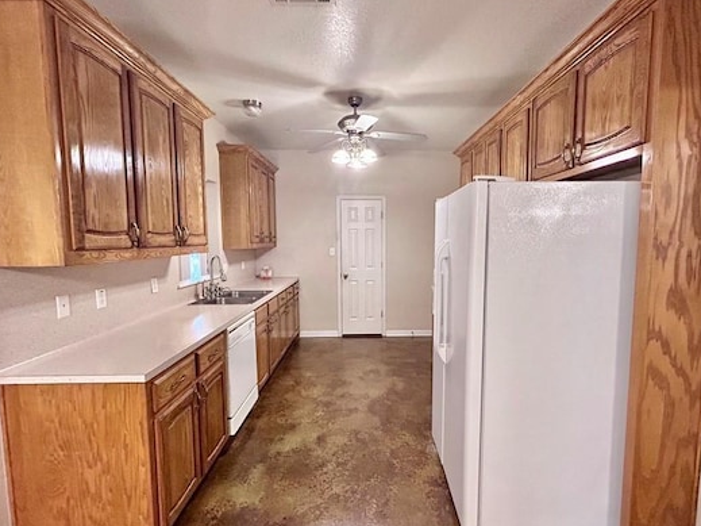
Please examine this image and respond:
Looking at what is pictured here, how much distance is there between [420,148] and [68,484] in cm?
489

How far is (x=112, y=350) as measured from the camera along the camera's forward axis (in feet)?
6.65

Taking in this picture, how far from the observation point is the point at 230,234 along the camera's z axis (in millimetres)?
4361

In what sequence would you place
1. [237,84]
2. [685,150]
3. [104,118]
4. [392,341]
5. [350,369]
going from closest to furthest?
[685,150] → [104,118] → [237,84] → [350,369] → [392,341]

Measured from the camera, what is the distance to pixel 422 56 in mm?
2523

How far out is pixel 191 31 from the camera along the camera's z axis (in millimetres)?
2298

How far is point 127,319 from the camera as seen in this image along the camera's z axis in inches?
103

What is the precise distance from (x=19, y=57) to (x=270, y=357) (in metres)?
2.97

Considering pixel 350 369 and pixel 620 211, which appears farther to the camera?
pixel 350 369

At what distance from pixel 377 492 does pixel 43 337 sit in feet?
6.41

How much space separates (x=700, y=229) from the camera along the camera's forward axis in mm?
1562

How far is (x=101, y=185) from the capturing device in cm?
186

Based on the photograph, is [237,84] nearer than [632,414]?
No

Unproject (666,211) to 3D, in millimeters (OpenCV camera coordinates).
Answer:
(1319, -212, 1561)

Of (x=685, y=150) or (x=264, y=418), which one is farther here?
(x=264, y=418)

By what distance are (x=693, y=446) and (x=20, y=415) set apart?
2.94m

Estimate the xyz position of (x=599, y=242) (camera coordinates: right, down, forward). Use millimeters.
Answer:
(1132, -90, 1713)

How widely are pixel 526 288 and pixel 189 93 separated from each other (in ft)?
8.04

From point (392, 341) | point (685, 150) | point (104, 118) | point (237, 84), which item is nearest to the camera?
point (685, 150)

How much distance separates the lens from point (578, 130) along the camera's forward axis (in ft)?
6.85

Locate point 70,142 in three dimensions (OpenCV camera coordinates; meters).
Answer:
(-1.16, -0.50, 1.68)

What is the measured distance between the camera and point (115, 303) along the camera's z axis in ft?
8.19

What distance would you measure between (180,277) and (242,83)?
168cm
